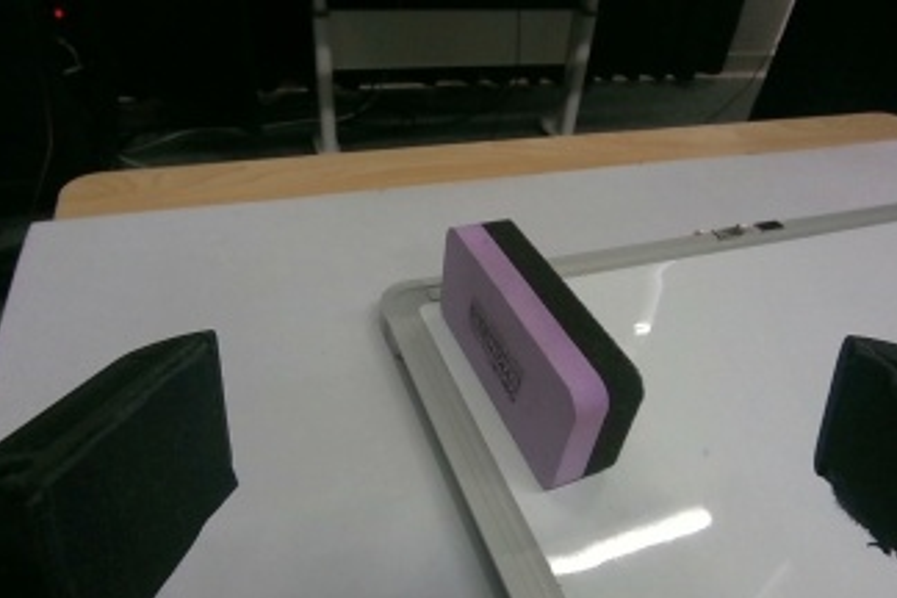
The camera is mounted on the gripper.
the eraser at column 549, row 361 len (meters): 0.111
